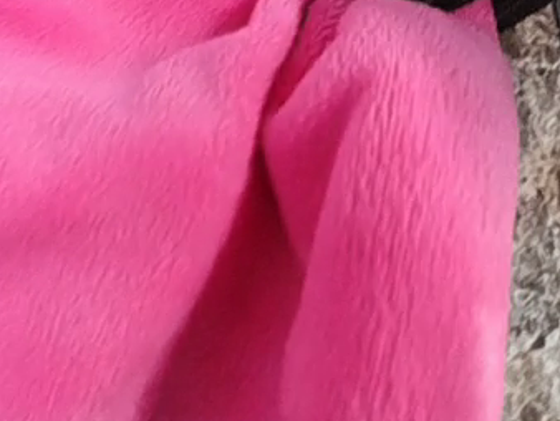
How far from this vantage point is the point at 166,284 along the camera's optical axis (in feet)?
0.34

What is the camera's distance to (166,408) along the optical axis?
0.11m

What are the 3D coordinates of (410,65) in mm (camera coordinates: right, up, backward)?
(21, 23, -87)

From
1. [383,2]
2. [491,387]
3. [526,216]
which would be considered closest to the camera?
[491,387]

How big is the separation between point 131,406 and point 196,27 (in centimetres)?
7.9

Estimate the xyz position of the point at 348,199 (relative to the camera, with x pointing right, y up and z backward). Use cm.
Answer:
(1.0, 0.2, -8.1)

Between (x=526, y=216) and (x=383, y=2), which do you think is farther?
(x=526, y=216)

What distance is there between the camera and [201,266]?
0.11 metres

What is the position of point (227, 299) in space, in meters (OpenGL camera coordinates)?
(-0.010, -0.017, -0.108)

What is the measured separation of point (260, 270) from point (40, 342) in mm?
44

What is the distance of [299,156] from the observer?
3.79 inches

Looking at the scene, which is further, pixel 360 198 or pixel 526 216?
pixel 526 216

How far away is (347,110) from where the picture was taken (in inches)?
3.45

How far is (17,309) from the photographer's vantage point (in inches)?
3.77

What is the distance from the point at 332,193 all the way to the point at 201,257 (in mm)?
33

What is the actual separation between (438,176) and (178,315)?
2.18 inches

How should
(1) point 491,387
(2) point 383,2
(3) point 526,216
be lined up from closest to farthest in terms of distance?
(1) point 491,387 < (2) point 383,2 < (3) point 526,216

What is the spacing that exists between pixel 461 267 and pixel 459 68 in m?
0.03

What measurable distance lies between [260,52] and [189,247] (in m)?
0.04

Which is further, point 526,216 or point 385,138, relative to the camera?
point 526,216

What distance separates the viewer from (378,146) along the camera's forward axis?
0.269 feet

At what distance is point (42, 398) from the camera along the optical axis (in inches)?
3.82

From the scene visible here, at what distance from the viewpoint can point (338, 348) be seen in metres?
0.08
